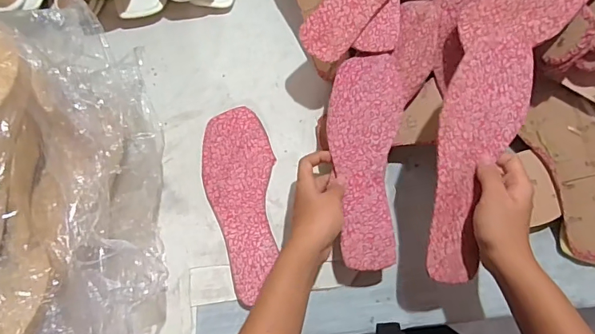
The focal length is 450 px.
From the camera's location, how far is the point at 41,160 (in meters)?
0.467

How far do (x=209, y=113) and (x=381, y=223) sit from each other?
270 millimetres

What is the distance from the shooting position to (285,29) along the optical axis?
0.623 m

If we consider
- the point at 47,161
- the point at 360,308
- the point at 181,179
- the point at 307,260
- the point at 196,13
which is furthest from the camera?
the point at 196,13

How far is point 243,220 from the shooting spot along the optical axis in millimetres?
544

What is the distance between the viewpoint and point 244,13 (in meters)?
0.634

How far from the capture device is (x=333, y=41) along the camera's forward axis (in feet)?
1.664

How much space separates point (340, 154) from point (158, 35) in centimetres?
31.9

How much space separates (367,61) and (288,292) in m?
0.273

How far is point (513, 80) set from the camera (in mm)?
433

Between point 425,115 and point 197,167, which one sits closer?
point 425,115

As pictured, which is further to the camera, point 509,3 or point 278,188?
point 278,188

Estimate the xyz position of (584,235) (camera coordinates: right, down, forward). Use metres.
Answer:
(0.324, 0.077, 0.508)

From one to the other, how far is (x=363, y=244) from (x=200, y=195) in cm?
21.4

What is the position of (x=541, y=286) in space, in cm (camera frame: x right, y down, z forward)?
(20.8, 10.2, 38.3)

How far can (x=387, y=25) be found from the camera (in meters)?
0.508

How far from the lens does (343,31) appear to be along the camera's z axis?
50.5cm

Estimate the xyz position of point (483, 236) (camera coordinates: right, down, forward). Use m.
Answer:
(0.168, 0.063, 0.406)

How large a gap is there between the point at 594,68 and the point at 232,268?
1.448ft

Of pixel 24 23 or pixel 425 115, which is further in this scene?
pixel 425 115

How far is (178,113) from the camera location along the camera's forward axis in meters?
0.600

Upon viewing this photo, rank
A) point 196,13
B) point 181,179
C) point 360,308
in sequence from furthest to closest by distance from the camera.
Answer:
point 196,13
point 181,179
point 360,308

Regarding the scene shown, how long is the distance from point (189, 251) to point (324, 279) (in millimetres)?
166
